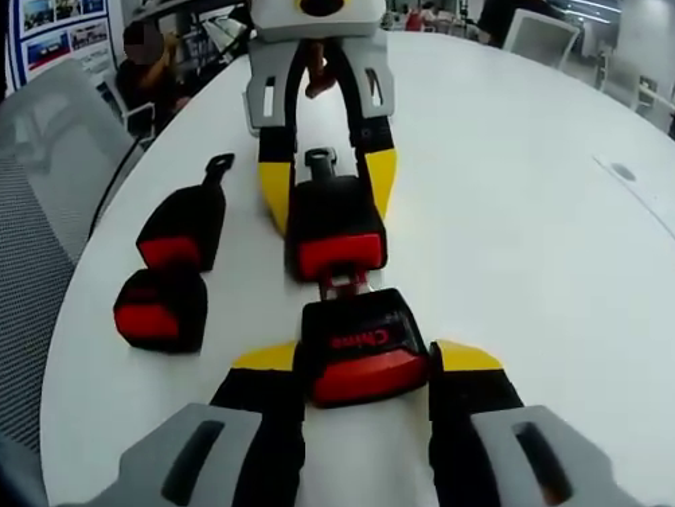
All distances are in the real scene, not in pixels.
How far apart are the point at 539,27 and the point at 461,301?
1361 mm

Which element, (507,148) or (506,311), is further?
(507,148)

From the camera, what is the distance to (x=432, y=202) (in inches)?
7.77

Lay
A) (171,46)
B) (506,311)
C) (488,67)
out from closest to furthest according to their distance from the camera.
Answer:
1. (506,311)
2. (488,67)
3. (171,46)

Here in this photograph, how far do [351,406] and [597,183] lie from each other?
0.318 meters

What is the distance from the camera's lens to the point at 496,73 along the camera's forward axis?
491mm

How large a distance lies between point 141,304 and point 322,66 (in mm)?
201

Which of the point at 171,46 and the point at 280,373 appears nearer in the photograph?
the point at 280,373

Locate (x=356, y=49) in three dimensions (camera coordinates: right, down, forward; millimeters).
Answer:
(10, -129, 147)

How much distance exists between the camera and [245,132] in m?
0.314

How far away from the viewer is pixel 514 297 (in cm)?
13.7

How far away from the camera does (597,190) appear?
0.640 feet

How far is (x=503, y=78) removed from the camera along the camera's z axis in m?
0.454

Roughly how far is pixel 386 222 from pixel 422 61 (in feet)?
2.003

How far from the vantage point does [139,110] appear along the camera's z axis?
1230mm

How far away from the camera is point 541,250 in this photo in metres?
0.156

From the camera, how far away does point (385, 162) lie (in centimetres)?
16.9

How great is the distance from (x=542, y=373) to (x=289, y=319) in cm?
13.2

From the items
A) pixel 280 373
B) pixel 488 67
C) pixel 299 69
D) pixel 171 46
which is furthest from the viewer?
pixel 171 46

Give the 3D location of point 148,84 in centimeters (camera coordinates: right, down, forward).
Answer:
(-116.5, -96.0, 119.9)

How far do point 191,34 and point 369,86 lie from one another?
94.66 inches

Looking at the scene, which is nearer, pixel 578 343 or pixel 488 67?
pixel 578 343

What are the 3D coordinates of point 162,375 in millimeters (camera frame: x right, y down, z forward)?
(-93, 67, 120)
